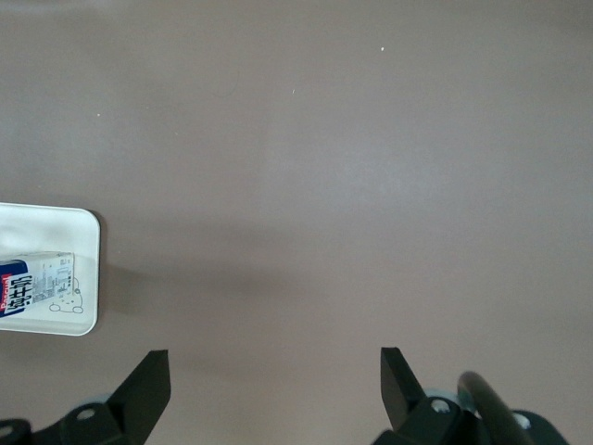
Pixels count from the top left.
**please estimate depth for point <133, 189>
[A] 41 inches [B] 24 inches**
B

**please estimate depth for point <325, 221>
[A] 23 inches [B] 12 inches**
A

**Point <575, 158> is how far from point <133, 189>?
[A] 53 inches [B] 29 inches**
B

**Looking at this photo, what's the depth of point <203, 129>?
[A] 23 inches [B] 9 inches [C] 14 inches**
A

**Report the depth value at point <575, 158>.
[A] 23 inches [B] 14 inches**
A

**Taking depth into account, what's the distance between point <176, 42> and point <447, 229>?
[A] 87 inches [B] 21 inches [C] 11 inches [D] 43 inches**
B

